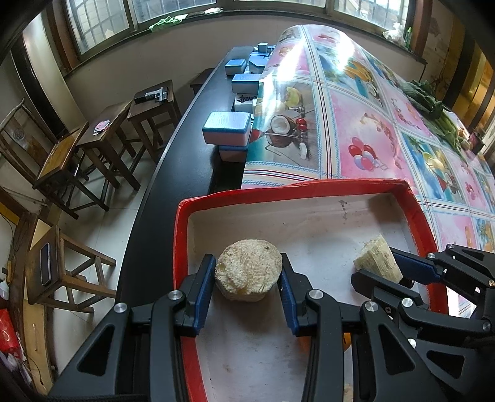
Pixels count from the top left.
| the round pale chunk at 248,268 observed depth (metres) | 0.099 |
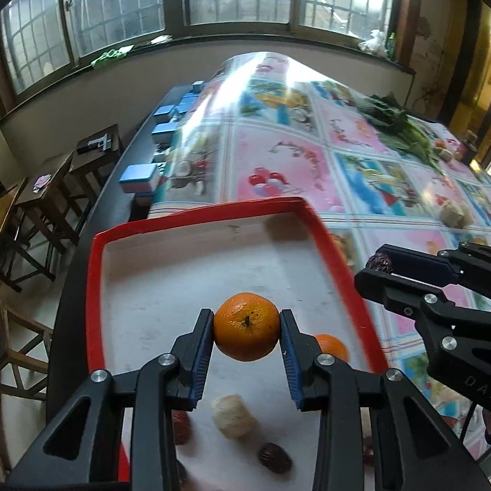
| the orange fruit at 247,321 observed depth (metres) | 0.105 |
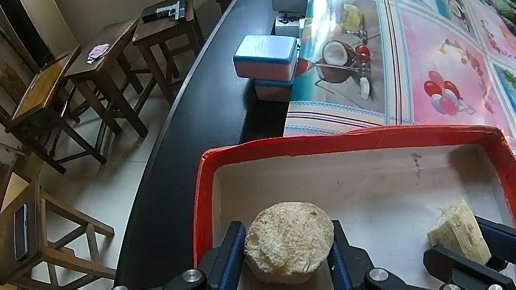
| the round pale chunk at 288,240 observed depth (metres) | 0.099 |
